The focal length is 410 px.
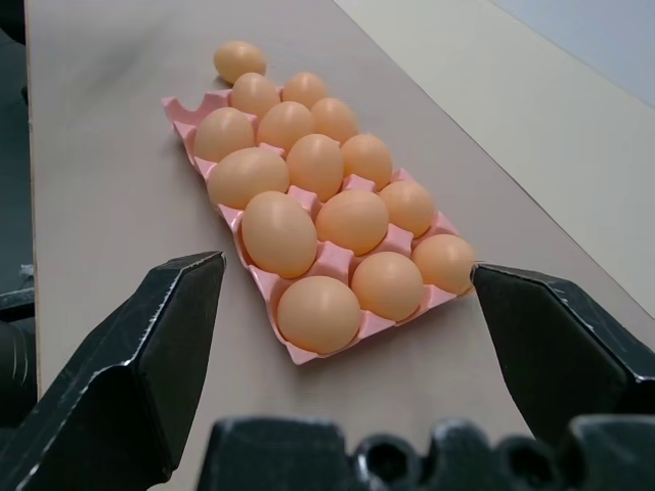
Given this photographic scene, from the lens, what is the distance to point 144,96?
345 millimetres

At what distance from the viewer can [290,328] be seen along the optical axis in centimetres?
19.0

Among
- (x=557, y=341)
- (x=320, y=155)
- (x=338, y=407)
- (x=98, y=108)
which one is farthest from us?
(x=98, y=108)

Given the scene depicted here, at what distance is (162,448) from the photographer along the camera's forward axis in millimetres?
63

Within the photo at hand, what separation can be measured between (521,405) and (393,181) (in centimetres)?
22.1

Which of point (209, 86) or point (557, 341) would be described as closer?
point (557, 341)

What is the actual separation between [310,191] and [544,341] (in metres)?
0.195

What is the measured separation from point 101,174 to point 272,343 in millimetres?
171

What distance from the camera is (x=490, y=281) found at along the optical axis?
0.094 m

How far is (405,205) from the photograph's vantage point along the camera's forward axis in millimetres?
251

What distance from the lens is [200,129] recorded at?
0.267 m

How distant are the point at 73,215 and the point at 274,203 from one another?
0.133 metres

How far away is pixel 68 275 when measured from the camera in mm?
222

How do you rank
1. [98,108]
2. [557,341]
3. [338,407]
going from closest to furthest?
[557,341] → [338,407] → [98,108]

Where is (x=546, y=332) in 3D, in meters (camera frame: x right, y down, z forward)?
(0.041, 0.016, 0.073)

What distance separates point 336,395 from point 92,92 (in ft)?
1.031

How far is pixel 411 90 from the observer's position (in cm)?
45.7

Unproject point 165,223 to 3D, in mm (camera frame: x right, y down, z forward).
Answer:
(-101, -13, 260)

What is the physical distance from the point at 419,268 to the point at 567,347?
0.549ft

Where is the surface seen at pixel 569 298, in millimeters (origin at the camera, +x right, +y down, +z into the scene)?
(43, 9, 70)

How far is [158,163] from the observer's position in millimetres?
295

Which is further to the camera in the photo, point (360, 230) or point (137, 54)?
point (137, 54)
